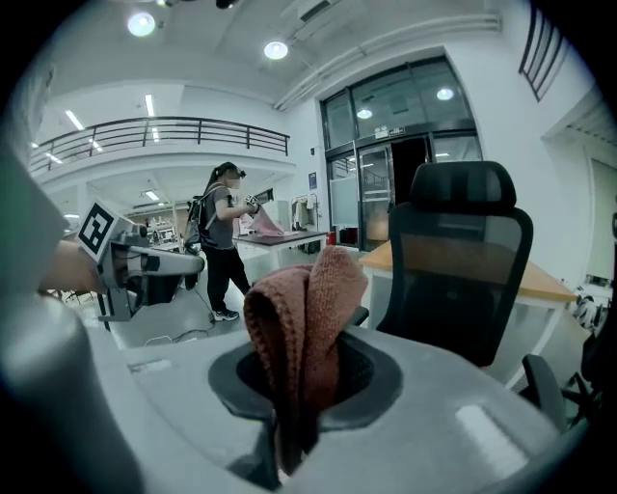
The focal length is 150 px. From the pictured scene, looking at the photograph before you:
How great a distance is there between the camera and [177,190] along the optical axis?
10.166ft

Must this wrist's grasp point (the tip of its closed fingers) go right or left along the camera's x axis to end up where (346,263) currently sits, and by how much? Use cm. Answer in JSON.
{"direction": "right", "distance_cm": 2.9}

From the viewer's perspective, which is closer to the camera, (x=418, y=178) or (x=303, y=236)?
(x=418, y=178)

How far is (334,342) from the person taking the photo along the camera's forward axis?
0.081 m

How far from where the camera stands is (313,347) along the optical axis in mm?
77

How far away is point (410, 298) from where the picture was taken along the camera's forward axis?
1.460ft

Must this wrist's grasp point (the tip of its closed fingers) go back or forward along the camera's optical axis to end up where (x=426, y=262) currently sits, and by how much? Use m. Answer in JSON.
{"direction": "forward", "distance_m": 0.312}

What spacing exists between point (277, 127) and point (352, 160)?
2.516m

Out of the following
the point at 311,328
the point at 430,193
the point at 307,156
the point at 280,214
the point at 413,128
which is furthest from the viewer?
the point at 280,214

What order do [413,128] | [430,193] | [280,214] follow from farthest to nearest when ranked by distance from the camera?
[280,214], [413,128], [430,193]

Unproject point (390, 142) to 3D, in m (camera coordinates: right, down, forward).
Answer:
(1.651, -2.196, 2.352)

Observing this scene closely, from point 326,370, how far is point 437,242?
53.1 centimetres

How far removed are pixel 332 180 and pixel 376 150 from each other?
1.326 meters

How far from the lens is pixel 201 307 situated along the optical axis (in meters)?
1.527

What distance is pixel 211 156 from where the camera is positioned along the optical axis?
2.491 m

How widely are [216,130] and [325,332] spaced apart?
14.460ft

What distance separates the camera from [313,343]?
0.252 feet

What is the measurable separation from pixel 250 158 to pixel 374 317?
393.9 centimetres

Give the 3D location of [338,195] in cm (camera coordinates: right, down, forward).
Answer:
(74.1, -139.4, 354.6)

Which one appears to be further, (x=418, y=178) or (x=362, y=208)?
(x=362, y=208)

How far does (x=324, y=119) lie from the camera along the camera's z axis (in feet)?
10.318

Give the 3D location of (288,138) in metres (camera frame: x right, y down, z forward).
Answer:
(-0.636, -3.403, 3.798)

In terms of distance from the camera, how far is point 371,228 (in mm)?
3171

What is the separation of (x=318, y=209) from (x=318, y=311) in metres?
3.740

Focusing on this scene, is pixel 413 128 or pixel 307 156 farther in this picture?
pixel 307 156

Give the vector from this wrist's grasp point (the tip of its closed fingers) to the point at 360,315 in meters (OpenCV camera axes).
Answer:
(0.149, 0.132, 0.273)

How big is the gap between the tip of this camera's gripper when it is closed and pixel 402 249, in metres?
0.510
